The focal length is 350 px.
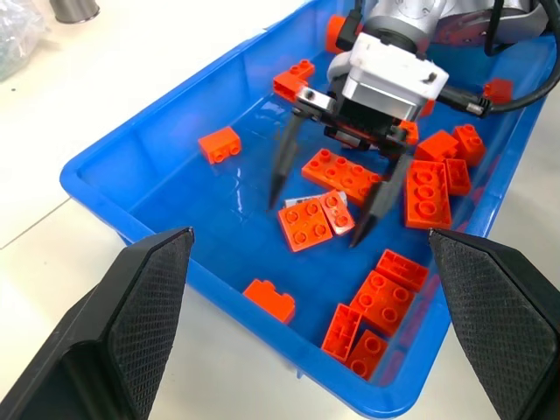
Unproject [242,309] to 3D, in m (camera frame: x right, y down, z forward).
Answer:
(-0.016, 0.042, 0.153)

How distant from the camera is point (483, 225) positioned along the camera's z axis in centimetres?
17.5

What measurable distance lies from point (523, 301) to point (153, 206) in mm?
242

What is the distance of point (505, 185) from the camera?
0.627 ft

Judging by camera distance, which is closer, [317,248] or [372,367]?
[372,367]

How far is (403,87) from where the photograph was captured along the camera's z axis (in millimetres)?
168

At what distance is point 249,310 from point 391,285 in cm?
9.7

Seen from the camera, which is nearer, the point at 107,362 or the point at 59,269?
the point at 107,362

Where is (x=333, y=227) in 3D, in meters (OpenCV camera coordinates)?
(0.036, 0.009, 0.228)

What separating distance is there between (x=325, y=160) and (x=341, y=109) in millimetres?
57

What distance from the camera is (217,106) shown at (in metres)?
0.283

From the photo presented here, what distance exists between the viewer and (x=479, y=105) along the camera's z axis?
0.204 meters

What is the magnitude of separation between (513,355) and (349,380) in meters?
0.080

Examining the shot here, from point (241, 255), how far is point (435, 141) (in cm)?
17.5

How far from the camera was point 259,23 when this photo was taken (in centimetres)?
42.1

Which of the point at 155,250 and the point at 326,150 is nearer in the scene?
the point at 155,250

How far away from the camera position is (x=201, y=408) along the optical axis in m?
0.183

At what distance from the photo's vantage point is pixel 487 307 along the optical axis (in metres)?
0.073

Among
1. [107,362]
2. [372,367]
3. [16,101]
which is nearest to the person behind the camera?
[107,362]

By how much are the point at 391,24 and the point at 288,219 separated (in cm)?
13.6

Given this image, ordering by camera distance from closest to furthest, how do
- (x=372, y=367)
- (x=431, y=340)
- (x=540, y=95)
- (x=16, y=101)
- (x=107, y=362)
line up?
1. (x=107, y=362)
2. (x=431, y=340)
3. (x=372, y=367)
4. (x=540, y=95)
5. (x=16, y=101)

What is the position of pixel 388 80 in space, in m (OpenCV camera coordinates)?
(0.054, -0.067, 0.168)

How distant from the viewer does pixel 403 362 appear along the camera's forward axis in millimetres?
137
